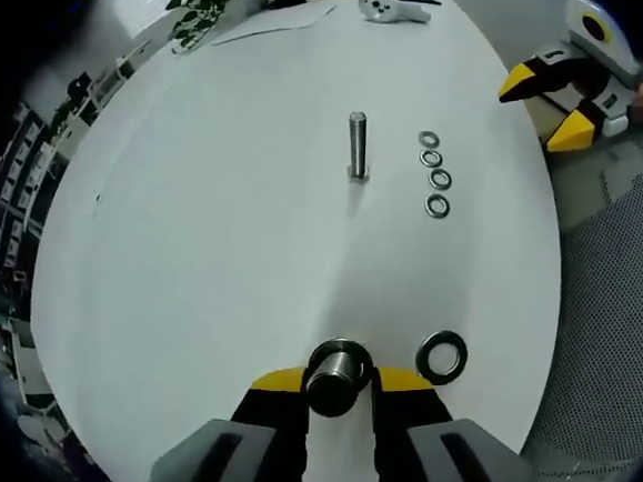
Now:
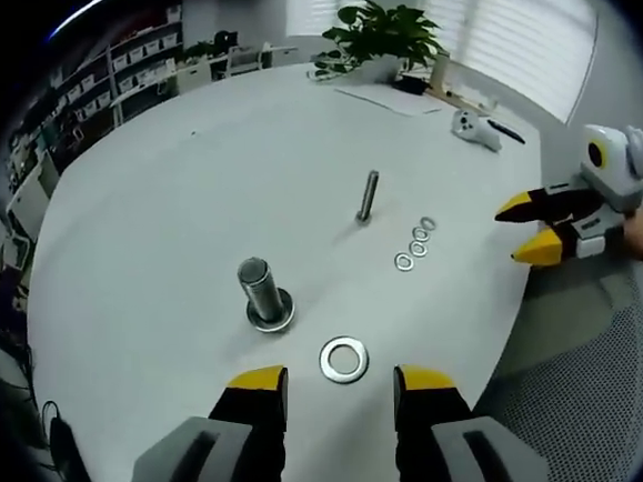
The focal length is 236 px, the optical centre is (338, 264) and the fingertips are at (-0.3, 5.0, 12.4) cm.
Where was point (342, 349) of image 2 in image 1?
[439, 345]
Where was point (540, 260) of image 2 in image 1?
[572, 145]
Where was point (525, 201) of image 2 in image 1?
[529, 76]
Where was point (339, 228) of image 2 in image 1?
[341, 196]
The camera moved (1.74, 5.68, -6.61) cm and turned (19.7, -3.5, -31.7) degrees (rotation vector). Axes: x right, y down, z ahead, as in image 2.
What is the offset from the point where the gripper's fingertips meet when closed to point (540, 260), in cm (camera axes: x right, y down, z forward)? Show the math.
Match in image 1: (572, 145)
Lens distortion: too large to triangulate
Depth by eye ≈ 14.6 cm
Right of the camera ≈ 17.3 cm
Down from the camera ≈ -0.4 cm
Offset = (right, down, depth) − fingertips = (17.3, -0.4, 14.6) − (-0.3, 5.0, 12.4) = (17.6, -5.4, 2.2) cm
Between the fingers? no
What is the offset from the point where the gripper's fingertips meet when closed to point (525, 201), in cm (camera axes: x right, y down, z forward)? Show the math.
Match in image 1: (529, 76)
Lens distortion: noticeable, but triangulation still works here
Corrected for the turn = (529, 76) rotated by (-19.7, 3.5, 31.7) degrees = (576, 289)
Parallax in y = 289 − 201 = 88 px
Pixels from centre = 289 − 264 = 25 px
Depth = (focal length × move down − pixels from centre × move ahead) ÷ parallax = (236 × 5.68 − 25 × (-6.61)) ÷ 88 = (1340.48 − (-165.25)) ÷ 88 = 1505.73 ÷ 88 = 17.1 cm
Right of the camera ≈ 18.5 cm
Down from the camera ≈ -6.2 cm
Offset = (right, down, depth) − fingertips = (18.5, -6.2, 17.1) − (-0.3, 5.0, 12.4) = (18.8, -11.2, 4.7) cm
Between the fingers? no
